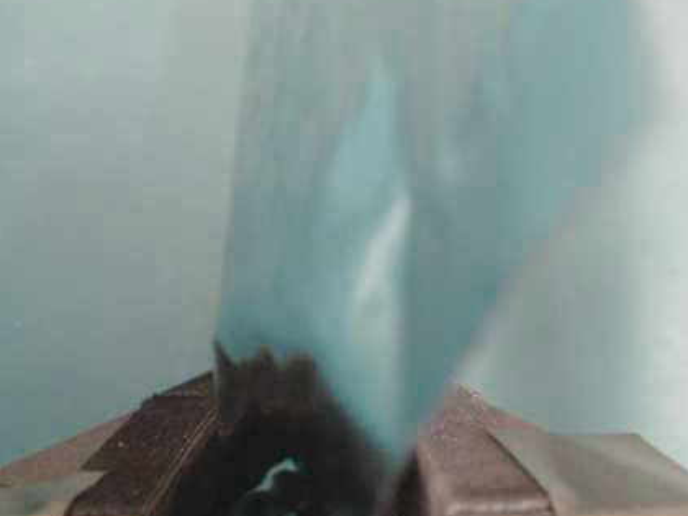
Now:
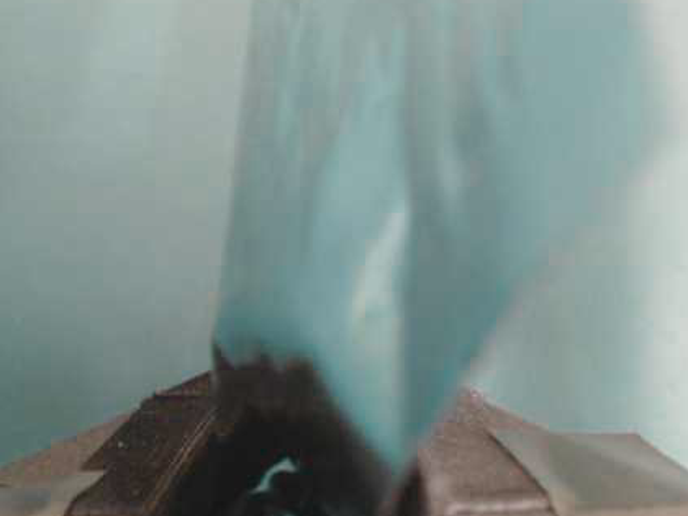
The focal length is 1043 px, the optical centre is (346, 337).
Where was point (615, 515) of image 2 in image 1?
on the gripper
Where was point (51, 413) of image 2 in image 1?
[51, 416]
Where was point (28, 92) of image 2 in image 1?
[28, 97]
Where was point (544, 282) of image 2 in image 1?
[542, 286]
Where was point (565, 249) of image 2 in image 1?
[563, 254]
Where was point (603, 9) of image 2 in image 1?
[598, 16]
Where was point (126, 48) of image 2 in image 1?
[126, 53]
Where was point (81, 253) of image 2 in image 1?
[81, 256]
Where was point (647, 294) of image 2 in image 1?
[644, 297]
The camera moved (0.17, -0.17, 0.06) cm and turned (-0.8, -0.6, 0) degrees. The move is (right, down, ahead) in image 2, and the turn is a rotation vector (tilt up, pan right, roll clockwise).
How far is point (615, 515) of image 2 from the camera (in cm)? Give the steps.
In image 1: it moves with the camera, so can't triangulate
Estimated depth ~ 8.1 cm
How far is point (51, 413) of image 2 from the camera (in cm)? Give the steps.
In image 1: (51, 416)
Lens distortion: small
With the camera's turn undone = (51, 416) rotated by (0.8, 0.6, 0) degrees = (63, 401)
Parallax in x = 63 - 51 = 12 px
Pixels from centre = 63 - 346 = -283 px
Depth = (focal length * move right - pixels from centre * move ahead) / parallax = (1043 * 0.17 - (-283) * 0.06) / 12 = (177.31 - (-16.98)) / 12 = 194.29 / 12 = 16.2 cm
